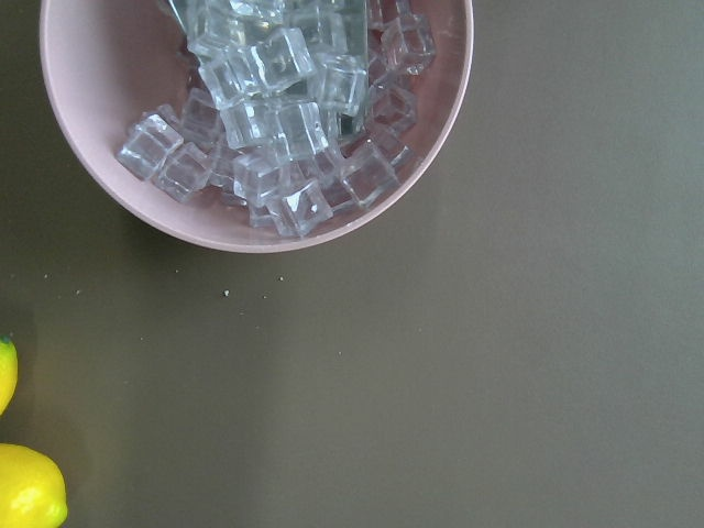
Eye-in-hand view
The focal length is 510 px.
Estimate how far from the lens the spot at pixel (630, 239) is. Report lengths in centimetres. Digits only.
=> 33.1
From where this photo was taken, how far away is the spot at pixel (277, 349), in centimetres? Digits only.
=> 33.8
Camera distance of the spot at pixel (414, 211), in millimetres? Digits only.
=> 333
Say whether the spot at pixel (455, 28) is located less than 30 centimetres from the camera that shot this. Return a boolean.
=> True
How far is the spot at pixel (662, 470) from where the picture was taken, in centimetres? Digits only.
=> 33.7
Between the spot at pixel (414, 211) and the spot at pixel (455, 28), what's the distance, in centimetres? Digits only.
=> 11.9
